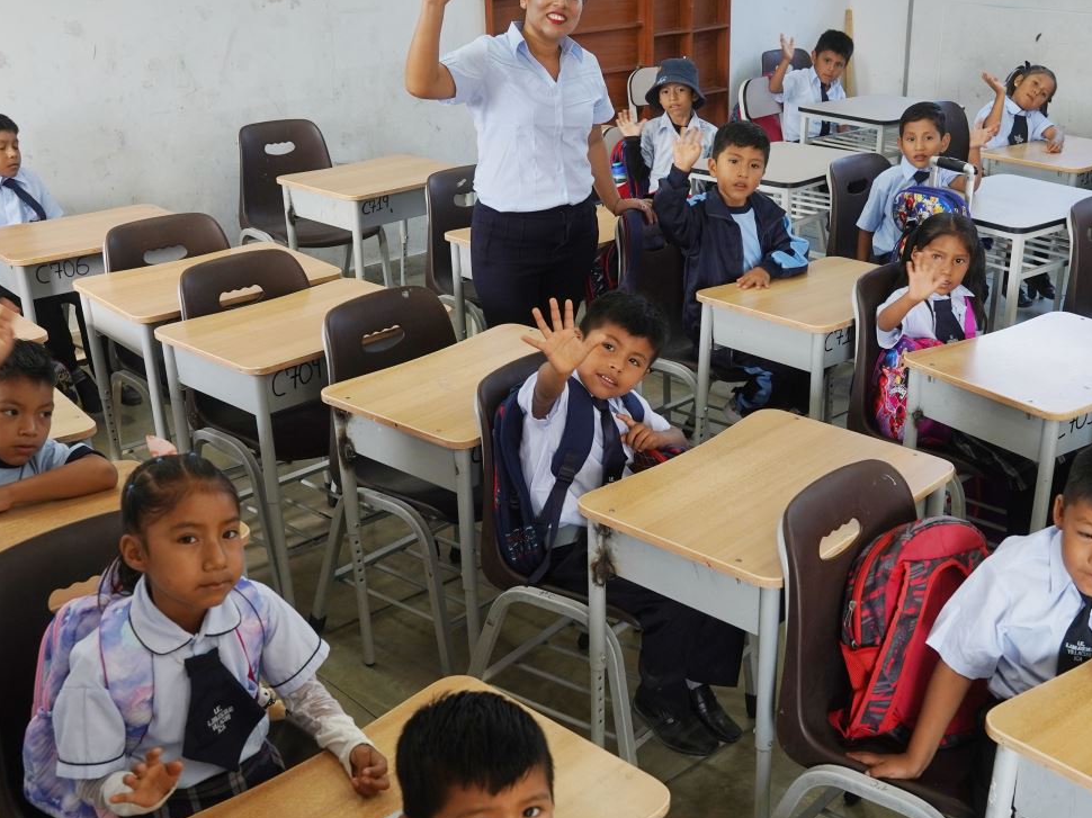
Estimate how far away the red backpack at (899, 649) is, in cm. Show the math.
Opposite edges: (944, 515), (846, 739)
True size ≈ 38.8 cm
Apparent size = sqrt((944 - 846)^2 + (739 - 515)^2) = 244 px
Focal length ≈ 1260 px
Distance from the camera = focal length * true size / apparent size = 1260 * 38.8 / 244 = 200.4 cm
